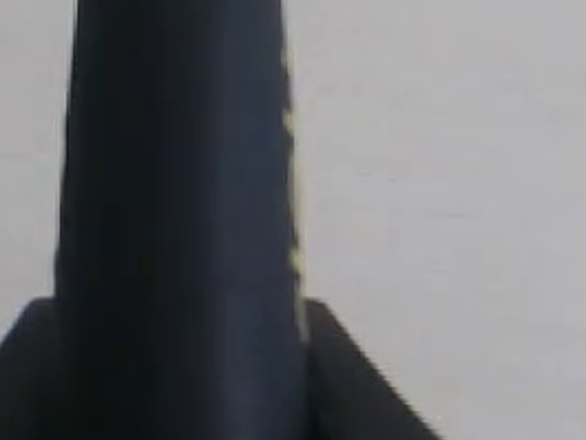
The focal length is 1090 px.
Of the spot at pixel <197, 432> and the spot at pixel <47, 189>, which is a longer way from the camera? spot at pixel <47, 189>
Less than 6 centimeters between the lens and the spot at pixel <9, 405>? No
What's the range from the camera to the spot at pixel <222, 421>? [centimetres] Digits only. 8.2
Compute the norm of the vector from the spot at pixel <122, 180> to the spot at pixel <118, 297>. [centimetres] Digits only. 0.9
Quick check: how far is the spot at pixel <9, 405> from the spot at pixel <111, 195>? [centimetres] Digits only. 1.8
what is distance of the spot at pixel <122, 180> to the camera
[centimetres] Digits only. 8.5
